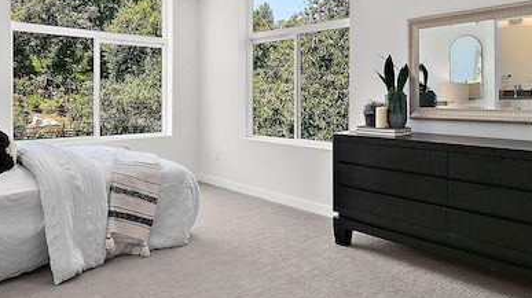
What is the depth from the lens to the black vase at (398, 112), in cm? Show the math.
Opposite edges: (397, 91), (397, 129)
Actual size across the line of sight ≈ 27.5 cm
Apparent size = 129 - 91 = 38 px
Focal length ≈ 450 px
Depth = focal length × actual size / apparent size = 450 × 27.5 / 38 = 325.7 cm
